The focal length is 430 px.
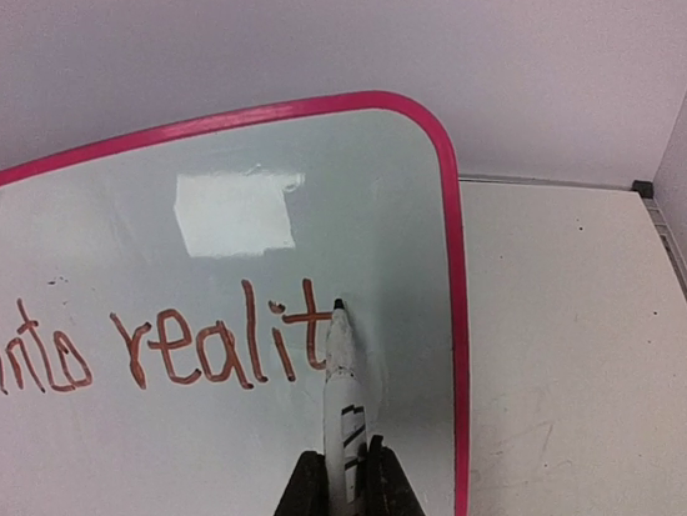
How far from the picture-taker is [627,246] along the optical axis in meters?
0.40

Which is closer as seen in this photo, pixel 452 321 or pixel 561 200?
pixel 452 321

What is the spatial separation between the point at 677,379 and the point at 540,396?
0.459 ft

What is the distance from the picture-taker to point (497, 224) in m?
0.45

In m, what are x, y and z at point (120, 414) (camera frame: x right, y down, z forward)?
(-0.094, 0.066, 0.157)

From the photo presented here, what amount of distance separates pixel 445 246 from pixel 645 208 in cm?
45.2

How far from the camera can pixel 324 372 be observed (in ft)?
0.51

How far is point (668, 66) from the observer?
367mm

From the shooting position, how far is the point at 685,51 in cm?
34.7

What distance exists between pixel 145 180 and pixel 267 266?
54 mm

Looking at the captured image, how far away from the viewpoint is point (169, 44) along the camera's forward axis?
464 mm

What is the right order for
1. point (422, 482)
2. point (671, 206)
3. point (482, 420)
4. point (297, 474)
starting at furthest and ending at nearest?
point (671, 206) → point (482, 420) → point (422, 482) → point (297, 474)

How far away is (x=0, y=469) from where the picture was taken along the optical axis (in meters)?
0.17

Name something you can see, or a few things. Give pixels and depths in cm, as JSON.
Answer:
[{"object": "white marker", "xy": [345, 389], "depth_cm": 10.7}]

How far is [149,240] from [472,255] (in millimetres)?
340

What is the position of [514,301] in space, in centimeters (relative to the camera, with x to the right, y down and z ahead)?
(15.8, 4.1, 37.7)

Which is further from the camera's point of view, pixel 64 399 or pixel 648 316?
pixel 648 316

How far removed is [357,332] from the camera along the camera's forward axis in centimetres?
15.1
